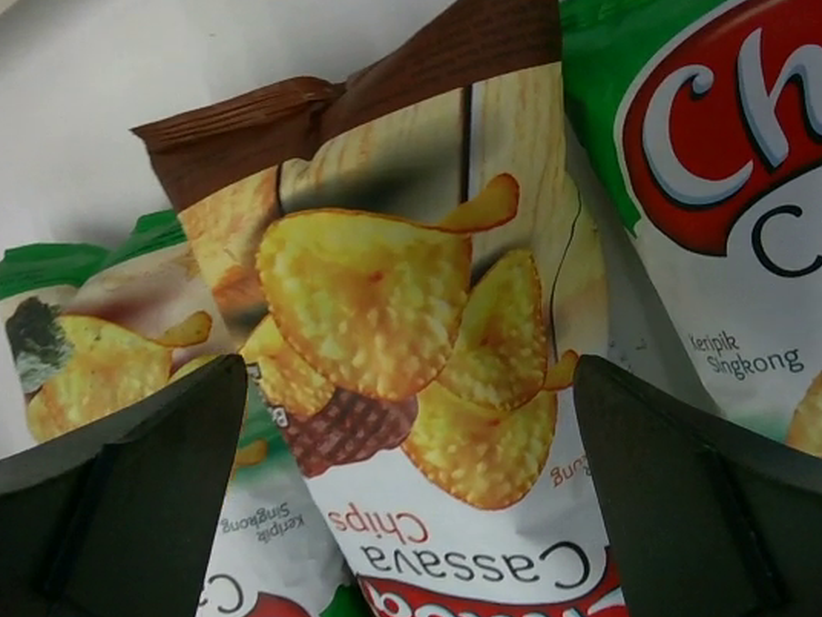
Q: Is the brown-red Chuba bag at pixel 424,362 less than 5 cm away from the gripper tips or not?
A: Yes.
